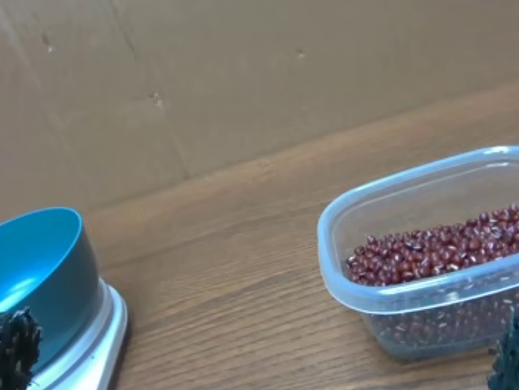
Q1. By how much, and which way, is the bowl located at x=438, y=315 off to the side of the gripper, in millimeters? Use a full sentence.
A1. To be in line with the bowl located at x=438, y=315, the fingertips should slide 90 millimeters to the right.

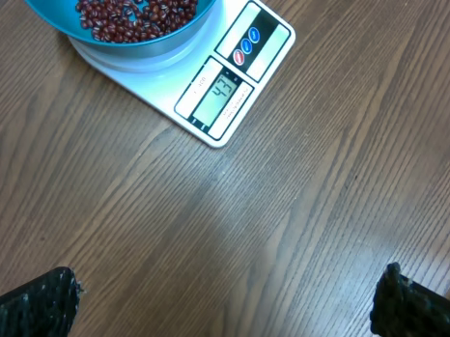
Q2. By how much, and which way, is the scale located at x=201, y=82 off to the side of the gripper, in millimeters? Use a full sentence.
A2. To be in line with the scale located at x=201, y=82, the fingertips should slide 29 millimeters to the left.

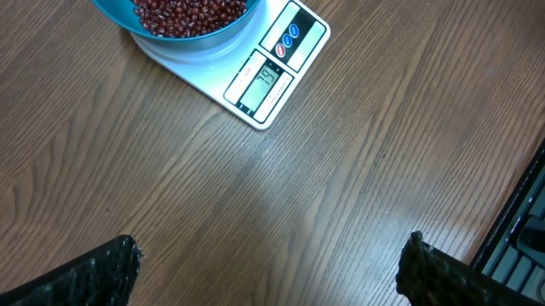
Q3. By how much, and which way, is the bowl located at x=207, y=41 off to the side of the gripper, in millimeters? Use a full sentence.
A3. To be in line with the bowl located at x=207, y=41, the fingertips should slide 59 millimeters to the left.

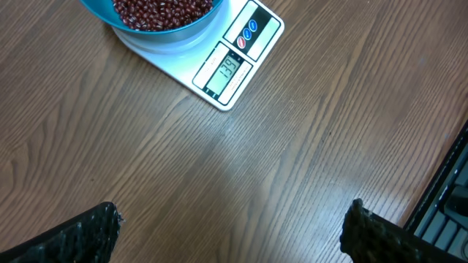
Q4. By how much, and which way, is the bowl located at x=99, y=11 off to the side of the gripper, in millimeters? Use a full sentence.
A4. To be in line with the bowl located at x=99, y=11, the fingertips should slide 135 millimeters to the left.

